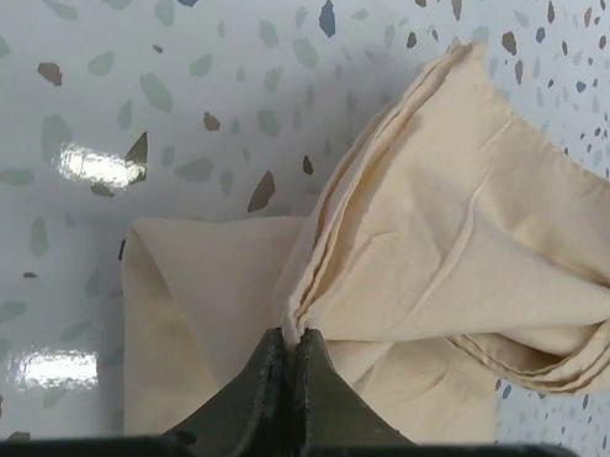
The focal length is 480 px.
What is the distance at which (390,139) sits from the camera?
19.2cm

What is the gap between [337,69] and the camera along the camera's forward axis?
310 millimetres

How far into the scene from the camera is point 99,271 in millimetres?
242

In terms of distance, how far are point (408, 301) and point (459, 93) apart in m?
0.09

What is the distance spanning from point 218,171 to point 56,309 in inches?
4.26

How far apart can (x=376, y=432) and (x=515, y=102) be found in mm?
415

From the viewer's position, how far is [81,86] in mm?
231

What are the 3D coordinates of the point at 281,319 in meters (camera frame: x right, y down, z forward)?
(-0.007, 0.027, 0.141)

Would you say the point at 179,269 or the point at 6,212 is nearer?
the point at 179,269

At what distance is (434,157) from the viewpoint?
0.21 metres

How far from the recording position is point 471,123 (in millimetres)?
220

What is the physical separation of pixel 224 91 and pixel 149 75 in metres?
0.04

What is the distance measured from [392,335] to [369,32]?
0.22m

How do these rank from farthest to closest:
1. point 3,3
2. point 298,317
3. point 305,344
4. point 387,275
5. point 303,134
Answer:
point 303,134
point 3,3
point 387,275
point 298,317
point 305,344

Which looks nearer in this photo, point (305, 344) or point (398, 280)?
point (305, 344)

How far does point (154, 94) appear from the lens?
25.0 cm

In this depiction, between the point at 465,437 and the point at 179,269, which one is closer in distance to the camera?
the point at 179,269

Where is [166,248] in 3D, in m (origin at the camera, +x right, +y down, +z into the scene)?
(-0.058, 0.008, 0.205)

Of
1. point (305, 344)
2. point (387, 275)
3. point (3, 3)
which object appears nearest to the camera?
point (305, 344)

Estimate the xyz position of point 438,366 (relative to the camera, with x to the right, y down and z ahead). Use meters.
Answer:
(0.091, 0.095, 0.322)

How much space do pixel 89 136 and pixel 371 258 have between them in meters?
0.15

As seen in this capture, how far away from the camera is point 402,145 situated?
7.64 inches

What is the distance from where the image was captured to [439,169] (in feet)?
0.69
